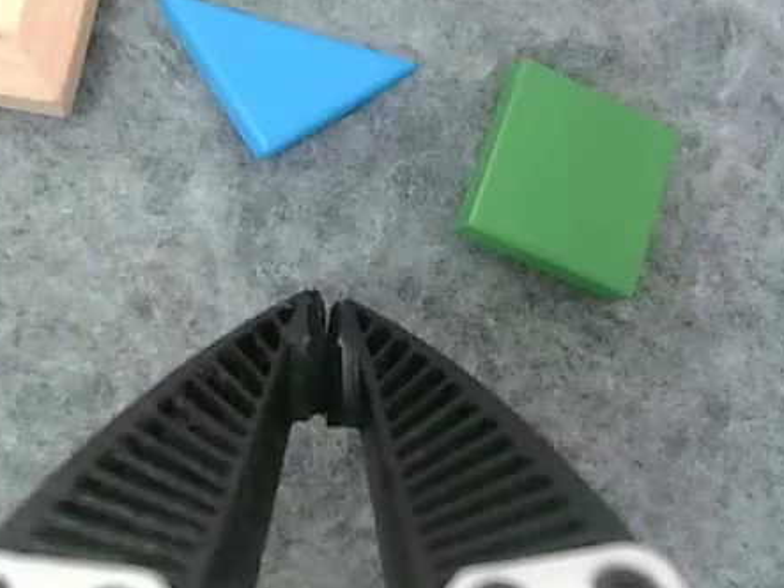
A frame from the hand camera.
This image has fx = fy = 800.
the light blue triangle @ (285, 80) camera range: 14.4 cm
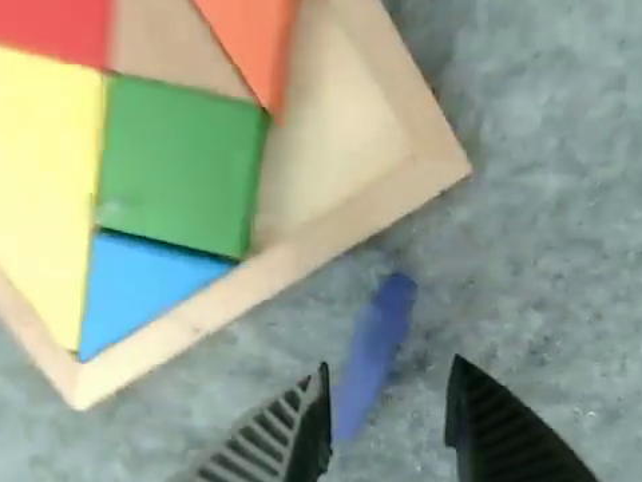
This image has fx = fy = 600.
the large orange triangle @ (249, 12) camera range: 13.3 cm
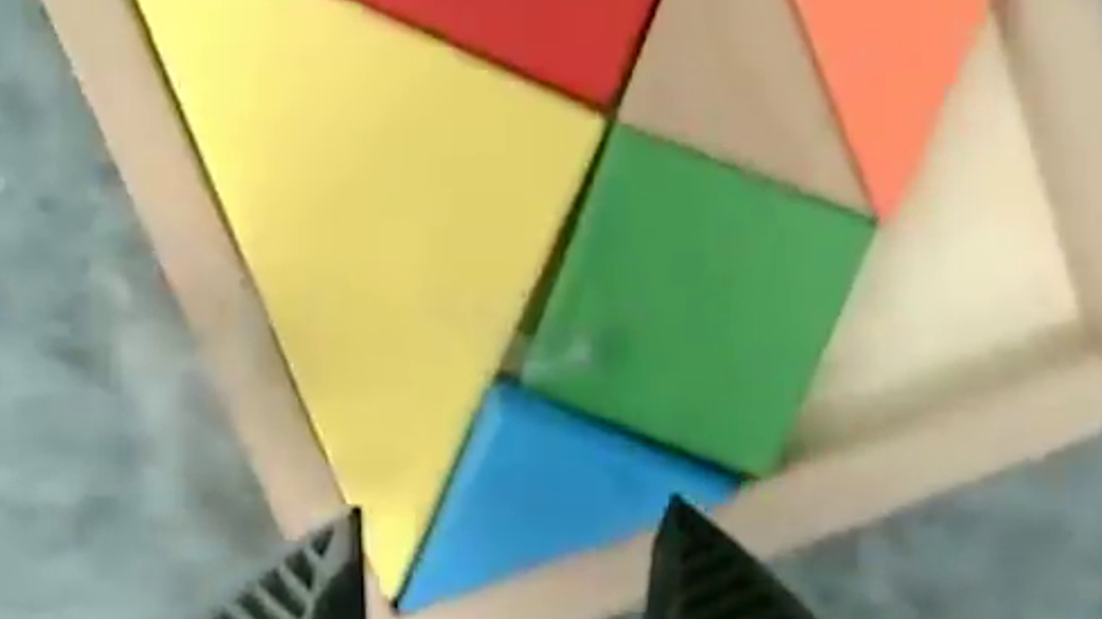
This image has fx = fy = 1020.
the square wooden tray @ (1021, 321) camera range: 13.6 cm
